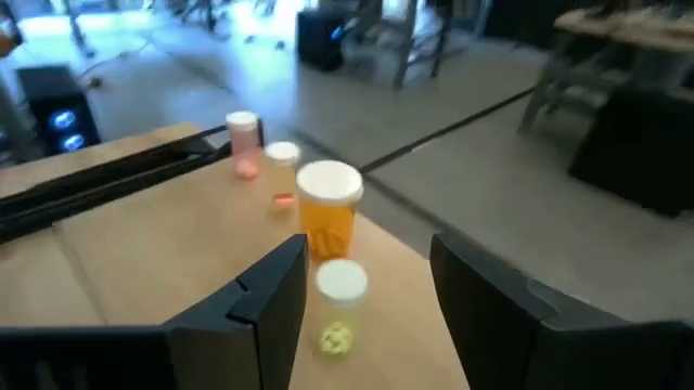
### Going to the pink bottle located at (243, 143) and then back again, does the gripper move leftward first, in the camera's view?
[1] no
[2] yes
2

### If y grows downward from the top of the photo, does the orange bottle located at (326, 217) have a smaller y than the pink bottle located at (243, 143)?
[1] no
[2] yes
1

